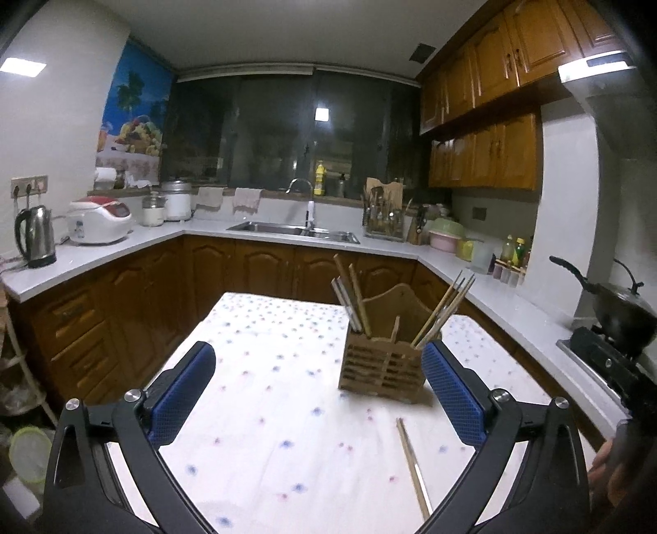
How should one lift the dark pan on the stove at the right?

It should be held by its long handle and kept level.

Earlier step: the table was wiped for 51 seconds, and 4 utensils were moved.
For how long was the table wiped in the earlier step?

The table was wiped for 51 seconds.

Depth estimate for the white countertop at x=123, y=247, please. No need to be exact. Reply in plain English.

It's roughly 0.9 meters from the lens.

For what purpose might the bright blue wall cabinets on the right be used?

The wall cabinets are brown, not blue.

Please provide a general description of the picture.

The picture shows a kitchen with a U-shaped counter around a cloth-covered table, on which a slatted utensil holder stands between the two jaws of a gripper.

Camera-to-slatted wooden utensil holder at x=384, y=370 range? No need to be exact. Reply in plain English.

Looks like 0.4 meters.

